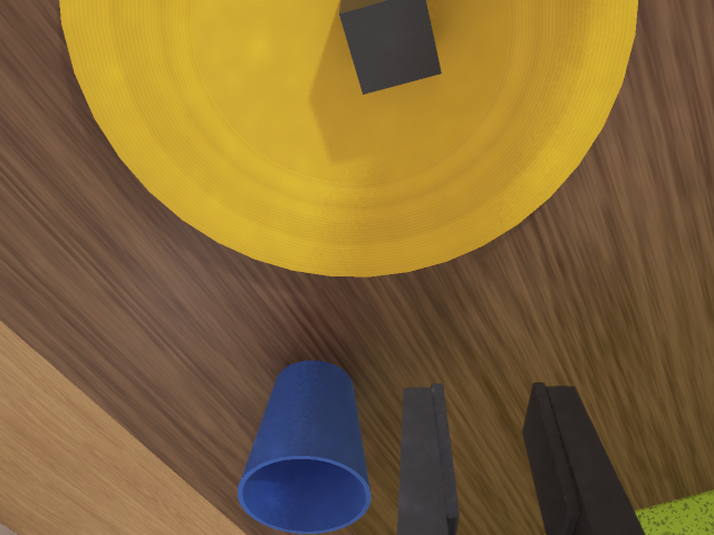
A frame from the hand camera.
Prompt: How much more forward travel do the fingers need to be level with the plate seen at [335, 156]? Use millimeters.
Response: The plate seen at [335, 156] is 241 mm ahead.

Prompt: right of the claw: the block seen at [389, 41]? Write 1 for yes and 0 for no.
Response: 0

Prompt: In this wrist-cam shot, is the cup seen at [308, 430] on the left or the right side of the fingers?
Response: Confirmed: left.

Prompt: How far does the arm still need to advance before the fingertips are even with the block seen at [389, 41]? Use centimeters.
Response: 20.6 cm or so.

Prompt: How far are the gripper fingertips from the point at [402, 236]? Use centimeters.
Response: The gap is 26.3 cm.

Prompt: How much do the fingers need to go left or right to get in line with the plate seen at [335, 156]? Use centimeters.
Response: For the plate seen at [335, 156]: 3.9 cm left.

